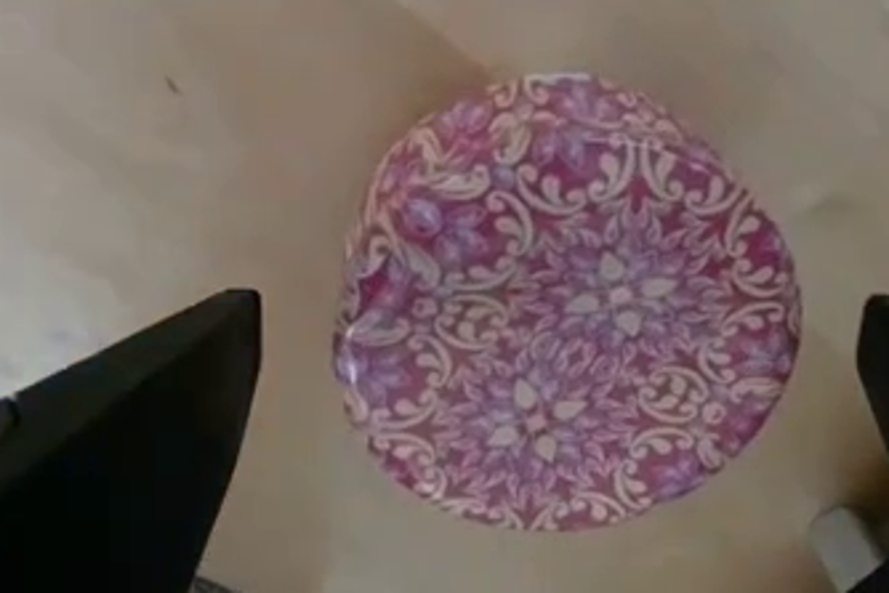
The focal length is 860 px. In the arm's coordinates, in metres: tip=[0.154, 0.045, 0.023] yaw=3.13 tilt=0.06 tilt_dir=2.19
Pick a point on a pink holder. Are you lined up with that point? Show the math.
Pink holder: pixel (568, 301)
Going straight down, the gripper lands at: (573, 333)
Offset right in the picture: about -0.002 m
Offset up in the picture: about 0.008 m
Picture right, in the arm's axes = (cos(yaw), sin(yaw)) = (cos(3.13), sin(3.13)) = (-1.000, 0.012)
Picture up, in the arm's axes = (-sin(yaw), cos(yaw)) = (-0.012, -1.000)
Move = offset right * picture right + offset up * picture up = -0.002 * (-1.000, 0.012) + 0.008 * (-0.012, -1.000) = (0.002, -0.008) m
Goal = tip + move = (0.154, 0.045) + (0.002, -0.008) = (0.156, 0.037) m
Length of the move = sqrt(0.002^2 + (-0.008)^2) = 0.008 m
Lined up (within 0.02 m)? 0.008 < 0.02, so yes
